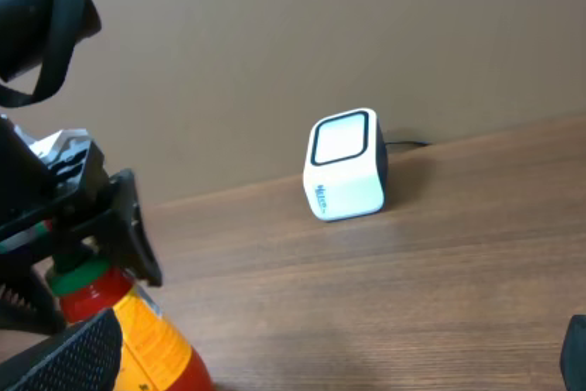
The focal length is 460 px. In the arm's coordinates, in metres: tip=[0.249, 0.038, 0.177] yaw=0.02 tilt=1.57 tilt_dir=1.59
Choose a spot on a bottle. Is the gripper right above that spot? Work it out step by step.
Bottle: at (163, 387)
Where the gripper would land: below the picture
Error right in the picture: about -0.178 m
Error up in the picture: about 0.147 m
Picture right, in the arm's axes = (cos(yaw), sin(yaw)) = (cos(0.02), sin(0.02)) = (1.000, 0.020)
Picture up, in the arm's axes = (-sin(yaw), cos(yaw)) = (-0.020, 1.000)
Move = error right * picture right + error up * picture up = -0.178 * (1.000, 0.020) + 0.147 * (-0.020, 1.000) = (-0.181, 0.143) m
Goal = tip + move = (0.249, 0.038) + (-0.181, 0.143) = (0.068, 0.181) m
Distance to move = sqrt((-0.181)^2 + 0.143^2) = 0.231 m
Lined up (within 0.02 m)? 0.231 >= 0.02, so no
